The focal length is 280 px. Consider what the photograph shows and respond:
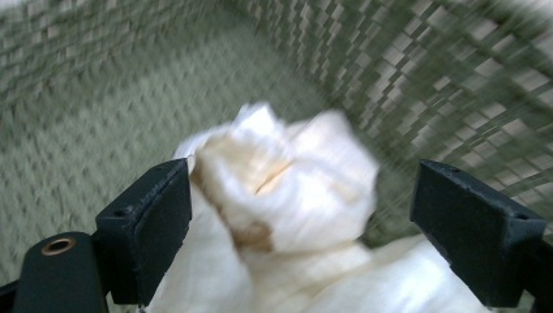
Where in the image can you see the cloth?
[287,189]

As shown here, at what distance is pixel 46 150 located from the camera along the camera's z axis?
0.692ft

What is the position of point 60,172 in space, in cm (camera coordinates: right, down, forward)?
(-15.6, 1.2, 20.3)

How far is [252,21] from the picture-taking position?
25.3 centimetres

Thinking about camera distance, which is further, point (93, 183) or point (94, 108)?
point (94, 108)

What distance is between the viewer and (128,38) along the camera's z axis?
24.5 centimetres

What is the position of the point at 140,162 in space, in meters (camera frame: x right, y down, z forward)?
(-0.099, 0.004, 0.205)

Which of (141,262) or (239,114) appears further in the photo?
(239,114)

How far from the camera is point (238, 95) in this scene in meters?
0.226

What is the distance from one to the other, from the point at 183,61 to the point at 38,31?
100 millimetres

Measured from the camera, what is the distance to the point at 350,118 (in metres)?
0.212

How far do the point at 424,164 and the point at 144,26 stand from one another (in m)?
0.255

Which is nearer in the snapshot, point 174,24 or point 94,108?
point 94,108

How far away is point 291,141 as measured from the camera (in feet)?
0.657

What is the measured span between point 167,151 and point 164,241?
141 millimetres

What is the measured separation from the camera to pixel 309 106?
0.717 ft

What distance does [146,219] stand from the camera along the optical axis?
0.222 feet

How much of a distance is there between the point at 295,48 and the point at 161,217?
0.611 feet
